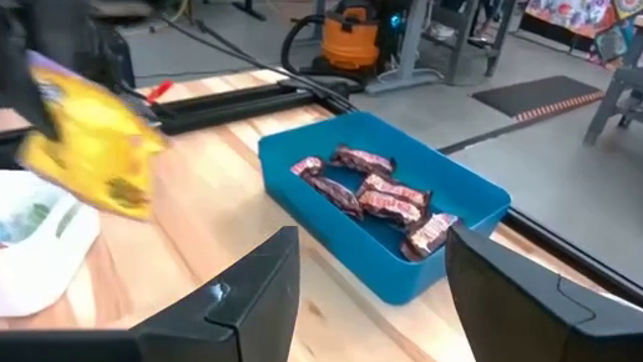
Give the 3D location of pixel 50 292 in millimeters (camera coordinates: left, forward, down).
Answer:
(227, 353, 93)

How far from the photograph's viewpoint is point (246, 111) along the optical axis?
67.0 centimetres

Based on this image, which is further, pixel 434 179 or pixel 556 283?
pixel 434 179

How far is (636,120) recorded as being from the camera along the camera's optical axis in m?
2.84

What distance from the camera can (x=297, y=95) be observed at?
73.1 cm

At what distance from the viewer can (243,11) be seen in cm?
428.8

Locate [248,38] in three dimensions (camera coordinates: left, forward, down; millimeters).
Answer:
(623, 3524, -1227)

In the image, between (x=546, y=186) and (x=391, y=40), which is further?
(x=391, y=40)

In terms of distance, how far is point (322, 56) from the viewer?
10.450 ft

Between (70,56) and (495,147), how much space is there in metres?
2.57

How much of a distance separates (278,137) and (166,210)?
0.15 m

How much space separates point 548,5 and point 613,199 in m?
3.06

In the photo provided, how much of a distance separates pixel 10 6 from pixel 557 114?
346.5 cm

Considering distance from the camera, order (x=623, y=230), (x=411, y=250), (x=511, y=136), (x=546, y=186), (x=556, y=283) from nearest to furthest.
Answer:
1. (x=556, y=283)
2. (x=411, y=250)
3. (x=623, y=230)
4. (x=546, y=186)
5. (x=511, y=136)

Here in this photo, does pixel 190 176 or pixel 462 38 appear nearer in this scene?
pixel 190 176

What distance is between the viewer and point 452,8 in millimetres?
3104

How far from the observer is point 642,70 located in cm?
242.0

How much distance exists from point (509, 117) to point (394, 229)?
8.805 feet

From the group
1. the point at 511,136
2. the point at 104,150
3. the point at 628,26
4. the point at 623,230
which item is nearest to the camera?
the point at 104,150

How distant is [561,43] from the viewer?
14.140ft

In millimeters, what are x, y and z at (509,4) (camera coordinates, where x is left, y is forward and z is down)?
(-1514, 3169, -1426)

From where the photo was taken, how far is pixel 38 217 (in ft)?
1.37

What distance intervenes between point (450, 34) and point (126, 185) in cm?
344.1
